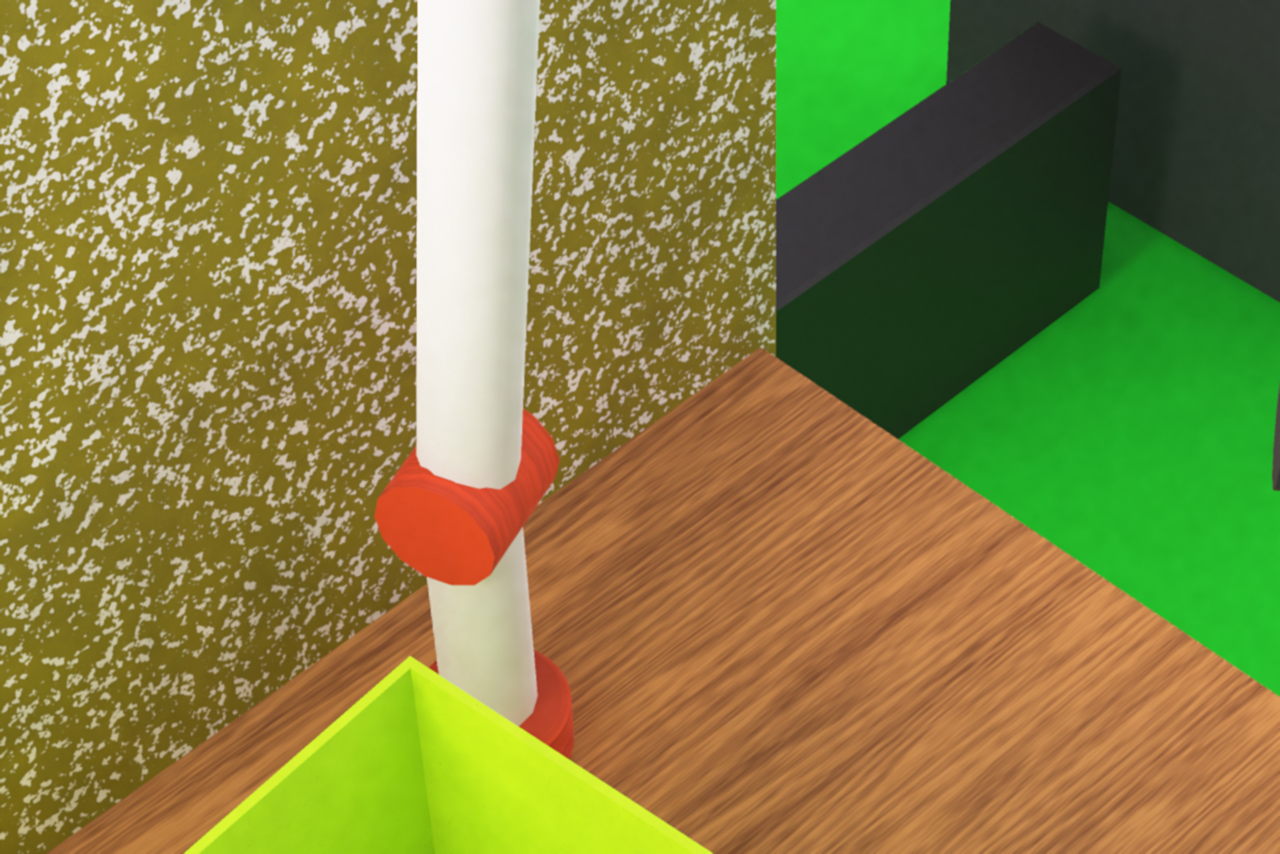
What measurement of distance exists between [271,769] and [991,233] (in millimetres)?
1259

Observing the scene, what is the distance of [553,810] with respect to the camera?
1.22 m

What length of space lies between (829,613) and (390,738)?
0.30 meters

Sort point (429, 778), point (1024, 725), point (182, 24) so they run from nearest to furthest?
point (182, 24)
point (429, 778)
point (1024, 725)

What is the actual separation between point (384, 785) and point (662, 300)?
351mm

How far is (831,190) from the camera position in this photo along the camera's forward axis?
2.45 m

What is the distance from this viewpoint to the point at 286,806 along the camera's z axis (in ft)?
3.96

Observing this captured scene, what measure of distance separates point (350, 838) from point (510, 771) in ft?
0.26

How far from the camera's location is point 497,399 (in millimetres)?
1231

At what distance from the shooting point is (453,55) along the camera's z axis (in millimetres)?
1094

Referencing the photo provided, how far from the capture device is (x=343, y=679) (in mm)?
1453

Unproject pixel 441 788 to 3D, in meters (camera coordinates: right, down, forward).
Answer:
(-0.083, 0.152, 1.280)

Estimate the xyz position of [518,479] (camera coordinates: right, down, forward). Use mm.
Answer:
(-51, 22, 1281)

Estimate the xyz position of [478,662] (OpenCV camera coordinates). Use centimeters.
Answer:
(-7.1, 10.4, 134.6)

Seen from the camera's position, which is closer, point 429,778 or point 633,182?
point 429,778

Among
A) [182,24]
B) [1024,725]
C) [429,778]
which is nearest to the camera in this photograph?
[182,24]

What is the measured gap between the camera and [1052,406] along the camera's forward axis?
2637 mm

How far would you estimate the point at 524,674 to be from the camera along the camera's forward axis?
1.37m

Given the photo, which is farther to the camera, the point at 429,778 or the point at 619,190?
the point at 619,190

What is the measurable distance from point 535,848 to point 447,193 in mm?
284

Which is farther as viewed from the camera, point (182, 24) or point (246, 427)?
point (246, 427)

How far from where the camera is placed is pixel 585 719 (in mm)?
1431

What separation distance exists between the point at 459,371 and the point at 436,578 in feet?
0.40
